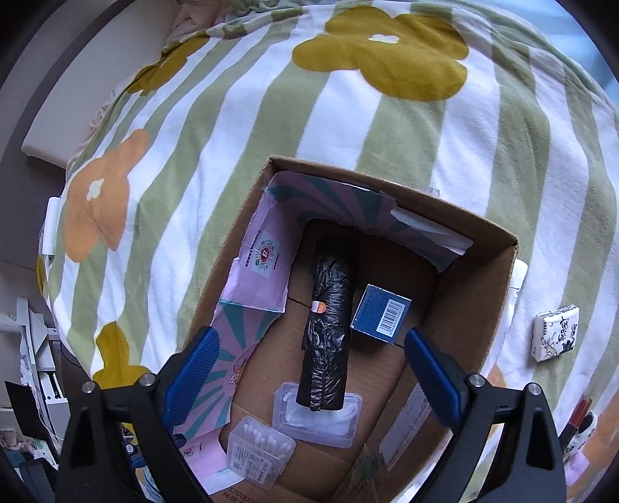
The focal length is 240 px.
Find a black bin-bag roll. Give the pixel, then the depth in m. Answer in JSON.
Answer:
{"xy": [329, 329], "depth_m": 0.177}

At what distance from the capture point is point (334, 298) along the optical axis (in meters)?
0.182

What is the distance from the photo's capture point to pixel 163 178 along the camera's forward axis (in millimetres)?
285

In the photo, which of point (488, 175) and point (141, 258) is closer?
point (488, 175)

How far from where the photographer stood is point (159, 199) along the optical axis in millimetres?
276

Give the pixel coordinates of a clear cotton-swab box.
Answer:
(259, 453)

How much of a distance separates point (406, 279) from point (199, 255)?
21.3 centimetres

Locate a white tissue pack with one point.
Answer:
(557, 333)

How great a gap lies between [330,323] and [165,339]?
21.7 centimetres

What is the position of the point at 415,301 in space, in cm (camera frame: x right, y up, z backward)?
(9.2, -3.8, -18.5)

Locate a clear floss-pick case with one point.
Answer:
(315, 422)

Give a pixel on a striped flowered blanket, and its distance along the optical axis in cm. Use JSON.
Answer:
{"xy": [271, 116], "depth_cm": 23.7}

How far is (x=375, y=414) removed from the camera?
178mm

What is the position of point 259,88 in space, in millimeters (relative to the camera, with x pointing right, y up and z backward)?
(-63, 218, -250)

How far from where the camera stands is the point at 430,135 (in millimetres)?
180

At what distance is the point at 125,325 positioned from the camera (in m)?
0.280

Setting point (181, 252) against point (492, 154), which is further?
point (181, 252)

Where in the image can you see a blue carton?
[381,313]

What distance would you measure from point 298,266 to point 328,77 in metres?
0.224

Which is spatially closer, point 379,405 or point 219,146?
point 379,405

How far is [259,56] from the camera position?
267 millimetres

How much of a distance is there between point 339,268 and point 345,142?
122 mm

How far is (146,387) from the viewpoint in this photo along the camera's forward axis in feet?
0.199
